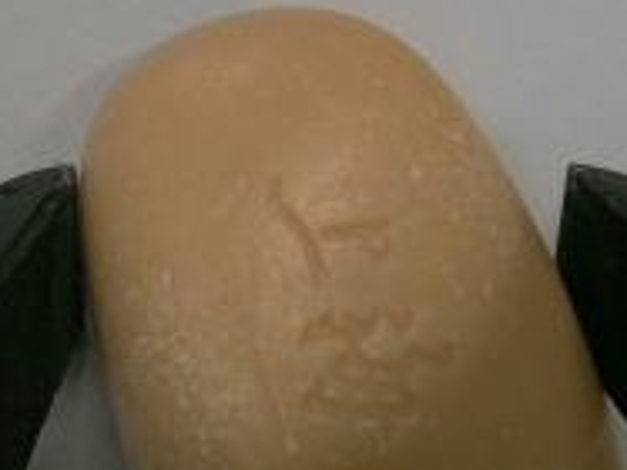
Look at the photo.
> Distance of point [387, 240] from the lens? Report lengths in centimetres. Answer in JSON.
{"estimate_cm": 7.8}
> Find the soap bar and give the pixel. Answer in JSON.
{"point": [350, 323]}
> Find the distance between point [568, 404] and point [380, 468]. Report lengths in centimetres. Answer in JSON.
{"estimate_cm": 2.3}
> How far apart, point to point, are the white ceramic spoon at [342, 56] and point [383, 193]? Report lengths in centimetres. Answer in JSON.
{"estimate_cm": null}
